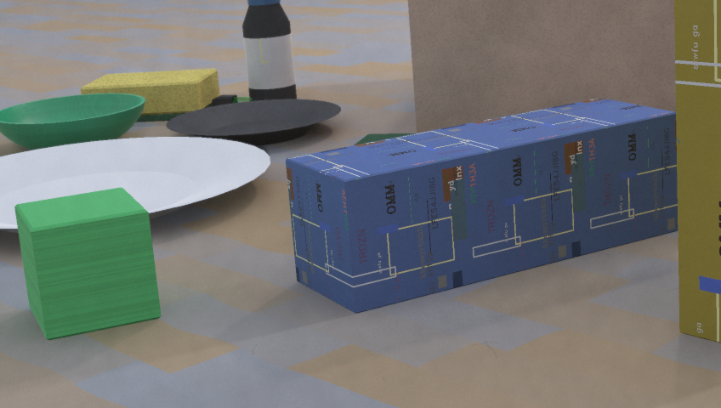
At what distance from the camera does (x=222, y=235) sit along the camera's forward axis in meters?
0.805

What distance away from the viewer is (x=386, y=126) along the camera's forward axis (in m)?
1.083

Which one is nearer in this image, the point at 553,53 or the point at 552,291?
the point at 552,291

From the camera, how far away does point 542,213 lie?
69.1 cm

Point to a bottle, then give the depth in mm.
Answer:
(269, 51), 1203 mm

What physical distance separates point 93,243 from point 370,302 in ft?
0.451

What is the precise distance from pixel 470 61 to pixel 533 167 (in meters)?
0.228

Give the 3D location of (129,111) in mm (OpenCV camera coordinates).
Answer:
(-186, -74, 1068)

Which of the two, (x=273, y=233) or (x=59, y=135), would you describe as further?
(x=59, y=135)

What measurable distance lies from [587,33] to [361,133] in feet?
0.811

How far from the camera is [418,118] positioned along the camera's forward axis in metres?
0.916

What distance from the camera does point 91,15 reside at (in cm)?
210.1

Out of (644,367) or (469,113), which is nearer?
(644,367)

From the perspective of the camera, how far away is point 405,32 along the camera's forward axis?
5.321ft

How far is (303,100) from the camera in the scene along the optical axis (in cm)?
113.7

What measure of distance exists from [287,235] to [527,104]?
0.679 ft

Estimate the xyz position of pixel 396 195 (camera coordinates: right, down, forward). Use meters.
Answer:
(0.018, -0.004, 0.646)

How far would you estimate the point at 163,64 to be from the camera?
1522 millimetres

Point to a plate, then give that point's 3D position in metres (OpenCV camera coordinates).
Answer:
(255, 121), at (-0.089, -0.070, 1.126)
